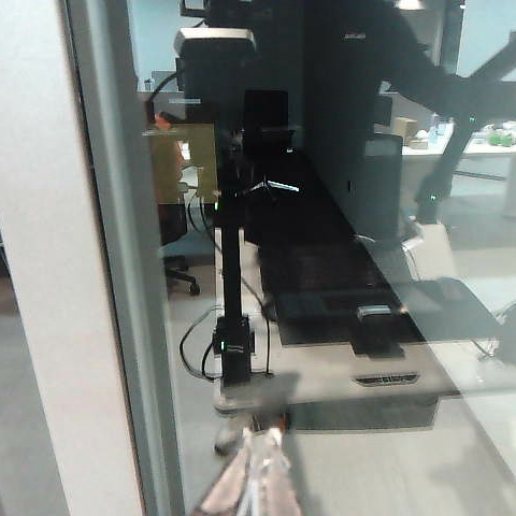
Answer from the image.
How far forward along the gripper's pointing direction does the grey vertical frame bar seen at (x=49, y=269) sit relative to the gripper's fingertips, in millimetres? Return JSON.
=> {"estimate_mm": 103}
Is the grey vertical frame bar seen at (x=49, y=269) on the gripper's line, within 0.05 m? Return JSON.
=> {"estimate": false}
